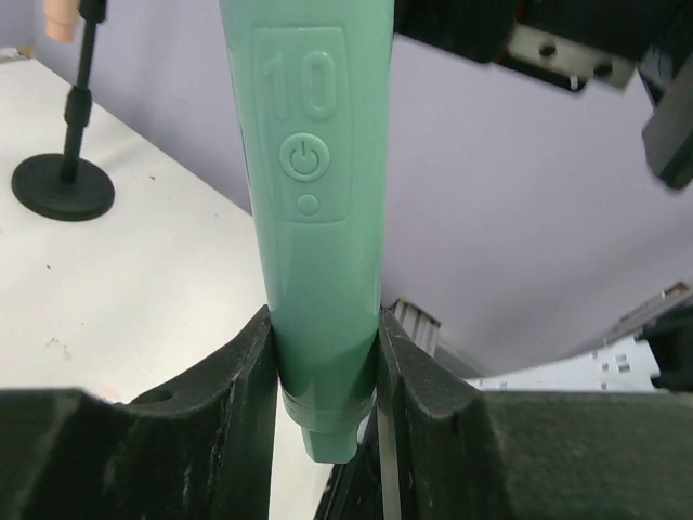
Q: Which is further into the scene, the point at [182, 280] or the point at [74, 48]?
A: It would be the point at [74, 48].
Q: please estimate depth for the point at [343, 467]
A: Somewhere near 50.3cm.
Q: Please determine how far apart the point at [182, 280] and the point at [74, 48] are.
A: Roughly 43.9cm.
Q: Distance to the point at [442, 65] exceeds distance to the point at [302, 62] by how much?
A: My estimate is 46.1cm.
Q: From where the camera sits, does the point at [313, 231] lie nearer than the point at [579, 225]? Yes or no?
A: Yes
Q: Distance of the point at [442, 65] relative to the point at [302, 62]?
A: Looks like 52.5cm.
